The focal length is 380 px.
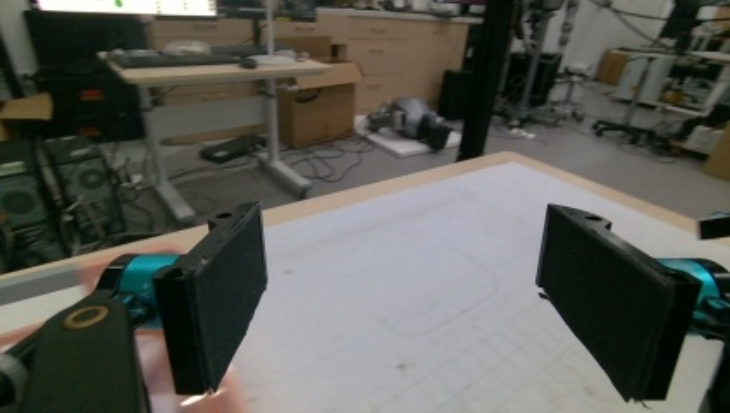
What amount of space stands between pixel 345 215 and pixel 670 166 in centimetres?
317.9

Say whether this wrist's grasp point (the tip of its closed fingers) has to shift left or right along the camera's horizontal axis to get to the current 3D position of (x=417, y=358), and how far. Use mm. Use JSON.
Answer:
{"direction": "right", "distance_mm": 33}

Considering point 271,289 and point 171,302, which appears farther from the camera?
point 271,289

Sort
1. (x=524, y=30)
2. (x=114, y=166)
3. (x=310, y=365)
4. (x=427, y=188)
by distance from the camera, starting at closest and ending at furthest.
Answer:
1. (x=310, y=365)
2. (x=427, y=188)
3. (x=114, y=166)
4. (x=524, y=30)

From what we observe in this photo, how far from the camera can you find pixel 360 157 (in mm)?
2412

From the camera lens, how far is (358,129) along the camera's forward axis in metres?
2.803

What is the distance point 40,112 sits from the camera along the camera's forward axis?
188.9cm

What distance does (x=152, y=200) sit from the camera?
5.684 ft

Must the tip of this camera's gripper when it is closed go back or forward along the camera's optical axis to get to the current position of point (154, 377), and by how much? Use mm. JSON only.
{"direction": "forward", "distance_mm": 154}

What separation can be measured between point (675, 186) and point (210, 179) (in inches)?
111.65

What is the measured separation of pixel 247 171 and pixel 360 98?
1258mm

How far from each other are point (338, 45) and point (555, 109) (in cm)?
225.6

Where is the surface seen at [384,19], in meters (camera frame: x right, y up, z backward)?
(0.146, 1.401, -2.792)

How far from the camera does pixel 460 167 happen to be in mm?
712

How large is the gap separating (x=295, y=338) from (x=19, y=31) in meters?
2.755

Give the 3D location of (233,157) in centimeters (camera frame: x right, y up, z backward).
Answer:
(-78.3, 29.1, -221.3)

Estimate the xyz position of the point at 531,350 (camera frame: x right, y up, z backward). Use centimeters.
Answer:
(14.3, -12.4, -32.1)

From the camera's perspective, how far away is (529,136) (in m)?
3.100

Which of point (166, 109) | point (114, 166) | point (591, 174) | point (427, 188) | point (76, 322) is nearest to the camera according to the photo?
point (76, 322)

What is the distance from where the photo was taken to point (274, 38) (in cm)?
237.4

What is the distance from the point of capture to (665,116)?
11.325ft

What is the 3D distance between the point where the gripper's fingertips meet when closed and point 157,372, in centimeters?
25.2

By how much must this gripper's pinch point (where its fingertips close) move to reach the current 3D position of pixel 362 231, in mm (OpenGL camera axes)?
(-13, -24, -358)

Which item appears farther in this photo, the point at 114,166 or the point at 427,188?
the point at 114,166

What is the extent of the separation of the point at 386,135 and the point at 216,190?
4.306 ft

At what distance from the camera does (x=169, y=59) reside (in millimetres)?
1420

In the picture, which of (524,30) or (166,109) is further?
(524,30)
